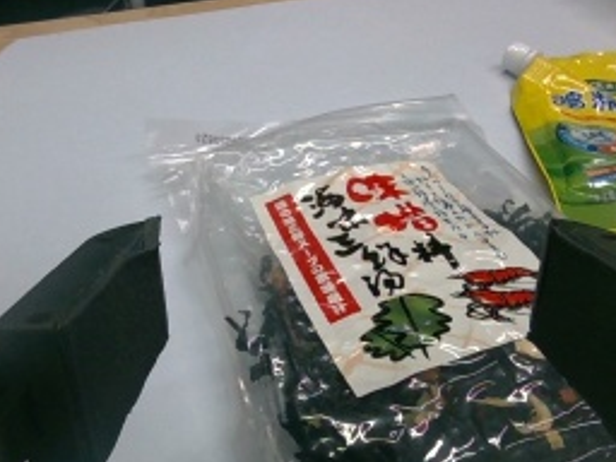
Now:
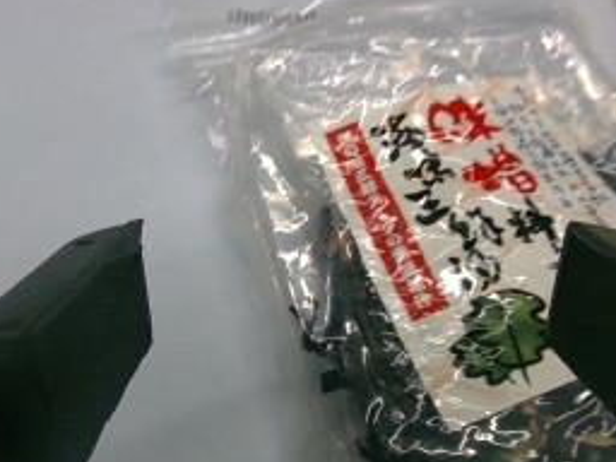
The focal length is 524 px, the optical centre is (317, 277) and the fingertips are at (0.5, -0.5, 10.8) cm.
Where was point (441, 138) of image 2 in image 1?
[357, 199]
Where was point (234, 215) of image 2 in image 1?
[190, 264]
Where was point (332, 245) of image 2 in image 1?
[268, 280]
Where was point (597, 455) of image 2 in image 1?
[496, 415]
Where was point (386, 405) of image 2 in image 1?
[303, 383]
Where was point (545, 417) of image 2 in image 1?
[444, 384]
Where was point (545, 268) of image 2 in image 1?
[444, 278]
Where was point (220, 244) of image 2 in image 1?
[180, 290]
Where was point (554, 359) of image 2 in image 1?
[452, 339]
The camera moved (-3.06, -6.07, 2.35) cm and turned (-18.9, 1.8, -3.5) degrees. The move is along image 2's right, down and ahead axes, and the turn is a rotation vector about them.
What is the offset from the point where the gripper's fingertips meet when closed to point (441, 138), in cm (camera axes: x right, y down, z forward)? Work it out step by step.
In image 1: (357, 199)
Lens distortion: small
Without the rotation = (357, 199) rotated by (18.9, -1.8, 3.5) degrees = (355, 9)
Disparity in y = 9 - 138 = -129 px
Pixels from centre = 9 - 277 = -268 px
Depth = (focal length * move down - pixels from centre * move ahead) / disparity = (524 * (-6.07) - (-268) * 2.35) / (-129) = (-3180.68 - (-629.8)) / (-129) = -2550.88 / (-129) = 19.8 cm
Right of the camera = (x - centre x) * depth / focal length = (441 - 317) * 19.8 / 524 = 4.7 cm
Down from the camera = (y - centre y) * depth / focal length = (138 - 277) * 19.8 / 524 = -5.3 cm
Offset = (right, down, depth) - fingertips = (4.7, -5.3, 19.8) - (0.5, -0.5, 10.8) = (4.2, -4.8, 9.0) cm
Is that point where the fingertips would close? no
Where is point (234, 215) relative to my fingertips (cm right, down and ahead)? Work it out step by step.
In image 1: (190, 264)
Lens distortion: small
Without the rotation = (190, 264) rotated by (18.9, -1.8, 3.5) degrees = (170, 73)
Disparity in y = 73 - 215 = -142 px
Pixels from centre = 73 - 277 = -204 px
Depth = (focal length * move down - pixels from centre * move ahead) / disparity = (524 * (-6.07) - (-204) * 2.35) / (-142) = (-3180.68 - (-479.4)) / (-142) = -2701.28 / (-142) = 19.0 cm
Right of the camera = (x - centre x) * depth / focal length = (234 - 317) * 19.0 / 524 = -3.0 cm
Down from the camera = (y - centre y) * depth / focal length = (215 - 277) * 19.0 / 524 = -2.2 cm
Offset = (right, down, depth) - fingertips = (-3.0, -2.2, 19.0) - (0.5, -0.5, 10.8) = (-3.5, -1.7, 8.2) cm
Is that point where the fingertips would close? no
